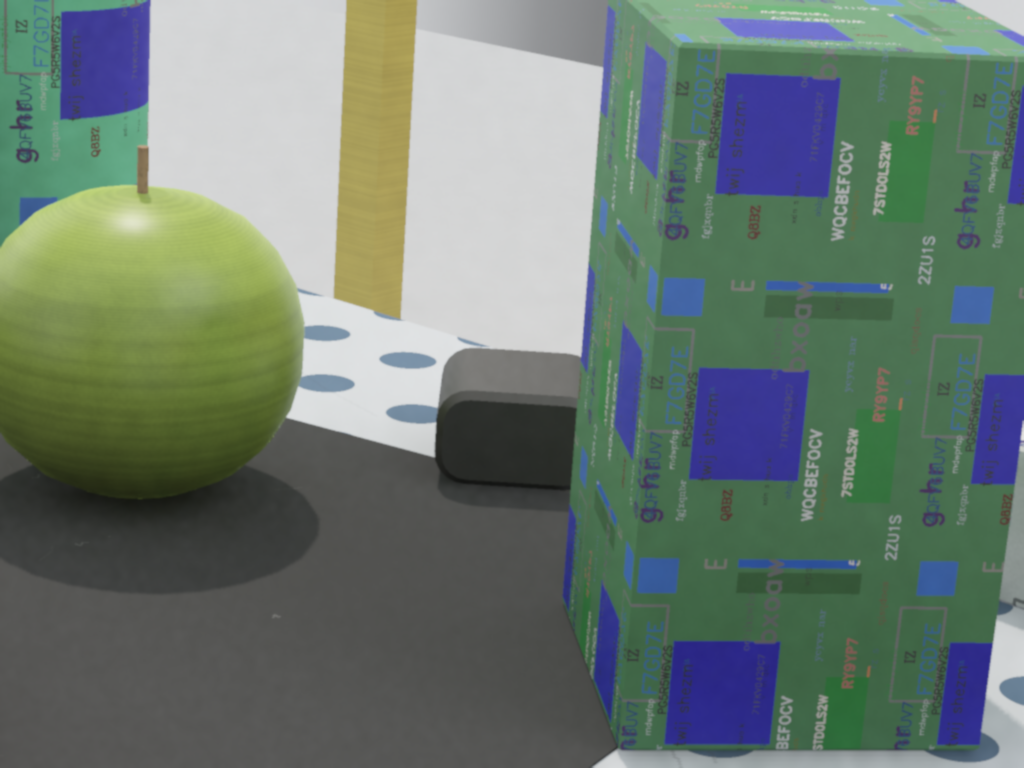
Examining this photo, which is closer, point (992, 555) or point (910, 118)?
point (910, 118)

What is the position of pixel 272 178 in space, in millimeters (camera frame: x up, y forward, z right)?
(390, 4562, -455)

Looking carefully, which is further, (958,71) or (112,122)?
(112,122)

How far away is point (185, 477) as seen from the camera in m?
0.516

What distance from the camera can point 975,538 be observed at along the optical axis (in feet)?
1.394

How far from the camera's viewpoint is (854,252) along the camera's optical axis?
405 mm

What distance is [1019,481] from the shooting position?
1.643 feet

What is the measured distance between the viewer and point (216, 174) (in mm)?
4563

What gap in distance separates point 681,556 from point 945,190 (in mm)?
78

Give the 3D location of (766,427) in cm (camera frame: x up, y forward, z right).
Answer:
(-0.7, 41.3, 4.4)

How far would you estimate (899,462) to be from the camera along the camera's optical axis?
0.418m

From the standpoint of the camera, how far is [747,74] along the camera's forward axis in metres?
0.393

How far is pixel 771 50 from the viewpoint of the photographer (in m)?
0.393

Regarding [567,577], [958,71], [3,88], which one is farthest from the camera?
[3,88]

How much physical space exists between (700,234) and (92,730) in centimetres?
13.8

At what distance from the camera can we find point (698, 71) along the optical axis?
0.392 m

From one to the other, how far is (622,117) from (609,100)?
1.4 centimetres

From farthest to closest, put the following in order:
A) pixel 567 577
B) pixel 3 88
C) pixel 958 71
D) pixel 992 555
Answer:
1. pixel 3 88
2. pixel 567 577
3. pixel 992 555
4. pixel 958 71

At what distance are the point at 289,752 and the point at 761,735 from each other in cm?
8.4

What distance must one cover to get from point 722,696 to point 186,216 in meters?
0.165

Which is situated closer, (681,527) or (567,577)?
(681,527)

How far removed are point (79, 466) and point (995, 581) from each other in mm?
197

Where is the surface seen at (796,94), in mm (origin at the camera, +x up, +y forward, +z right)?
(48, 395, 47)
